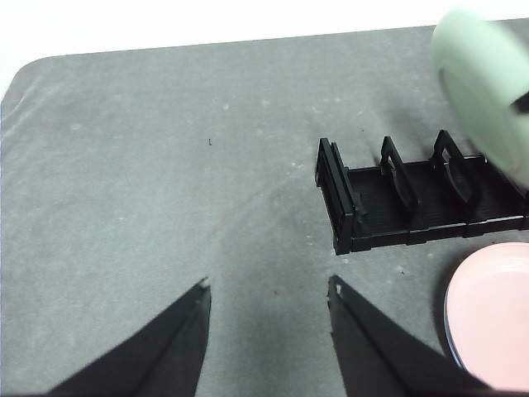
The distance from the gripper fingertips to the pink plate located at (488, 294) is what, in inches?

Approx. 14 in.

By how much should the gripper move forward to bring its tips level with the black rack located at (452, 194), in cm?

Approx. 34 cm.

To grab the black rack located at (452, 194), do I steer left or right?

Right.

